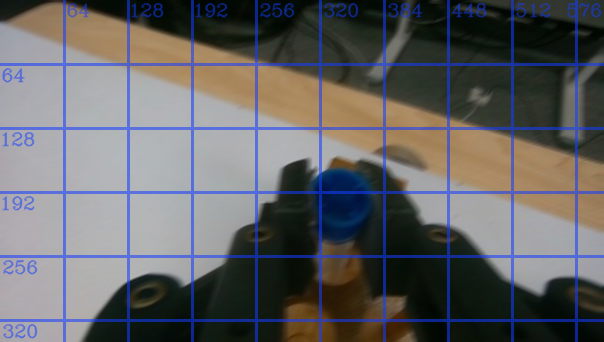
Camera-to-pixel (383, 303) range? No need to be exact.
171 mm, roughly.
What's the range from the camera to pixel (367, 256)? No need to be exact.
Pixel (367, 256) sits about 82 mm away.
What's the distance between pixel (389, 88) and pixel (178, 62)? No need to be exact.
approx 1093 mm
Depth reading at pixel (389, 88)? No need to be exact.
About 1307 mm.
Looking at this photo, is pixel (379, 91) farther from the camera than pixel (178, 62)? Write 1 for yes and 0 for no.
1
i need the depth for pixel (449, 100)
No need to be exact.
It's about 1268 mm away.
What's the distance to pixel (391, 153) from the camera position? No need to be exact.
It's roughly 277 mm from the lens.
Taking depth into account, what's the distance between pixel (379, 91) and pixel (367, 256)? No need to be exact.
Estimated: 1299 mm.
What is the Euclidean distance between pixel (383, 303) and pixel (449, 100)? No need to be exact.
1285 mm or so.
